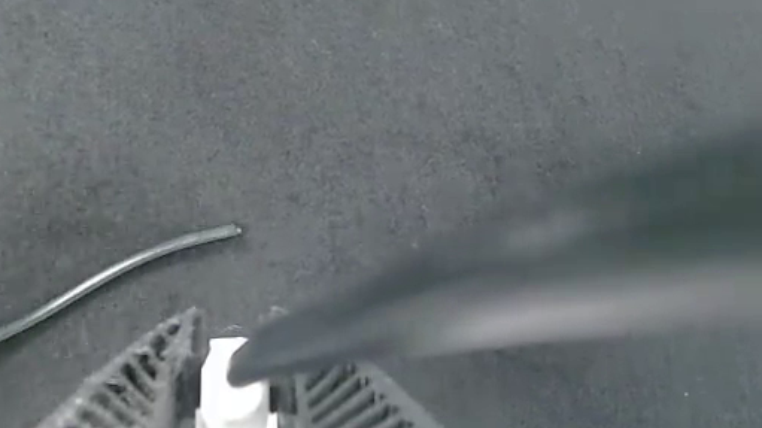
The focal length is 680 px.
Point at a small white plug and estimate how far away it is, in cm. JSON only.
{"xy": [234, 419], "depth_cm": 11.7}
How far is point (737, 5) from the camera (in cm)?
27.9
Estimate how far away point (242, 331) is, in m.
0.222
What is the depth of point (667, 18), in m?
0.273
